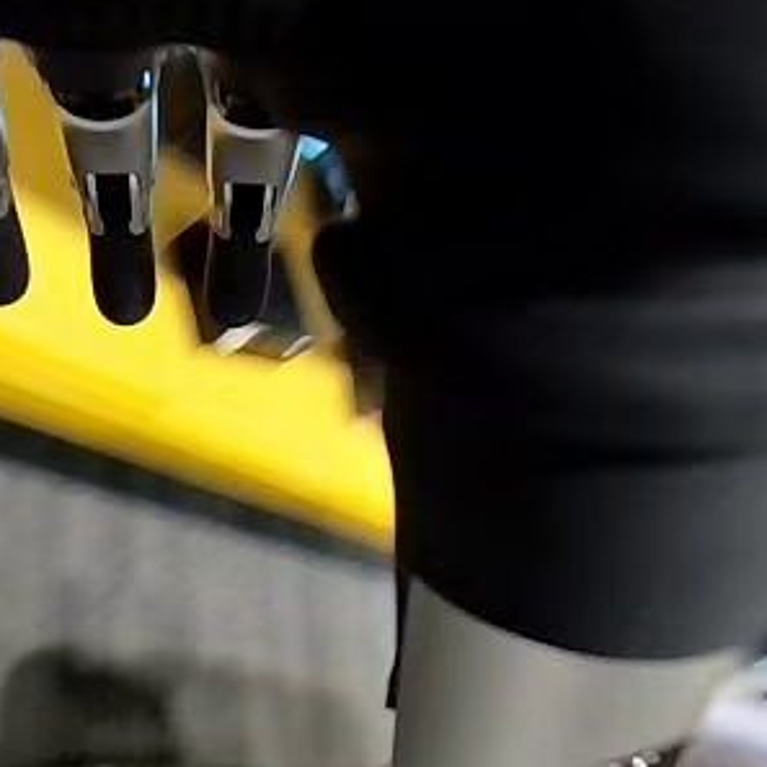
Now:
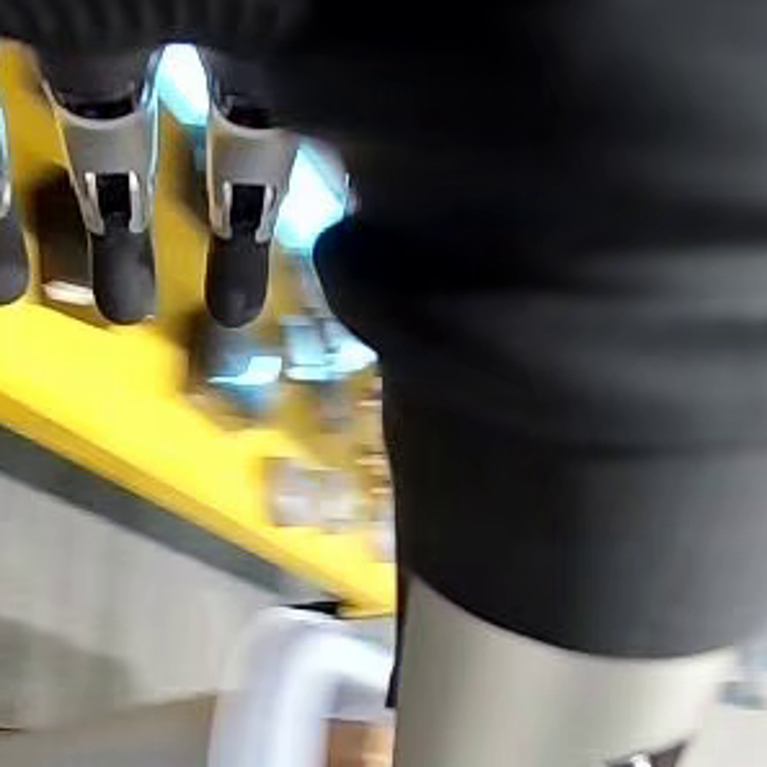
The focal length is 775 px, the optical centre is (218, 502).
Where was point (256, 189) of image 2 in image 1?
on the gripper
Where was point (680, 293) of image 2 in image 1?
on the gripper
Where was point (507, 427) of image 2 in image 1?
on the gripper
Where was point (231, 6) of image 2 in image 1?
on the gripper
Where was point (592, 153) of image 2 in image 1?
on the gripper
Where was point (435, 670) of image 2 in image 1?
on the gripper
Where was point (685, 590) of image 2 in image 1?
on the gripper
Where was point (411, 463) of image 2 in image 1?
on the gripper
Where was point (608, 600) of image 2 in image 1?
on the gripper
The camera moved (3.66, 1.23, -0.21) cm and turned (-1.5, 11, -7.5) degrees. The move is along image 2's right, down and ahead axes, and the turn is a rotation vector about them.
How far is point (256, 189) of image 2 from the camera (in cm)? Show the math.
Same point in image 1: it moves with the camera, so can't triangulate
Depth by eye ≈ 13.2 cm
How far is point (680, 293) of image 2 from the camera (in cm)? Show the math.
Same point in image 1: it moves with the camera, so can't triangulate
Depth by eye ≈ 5.2 cm
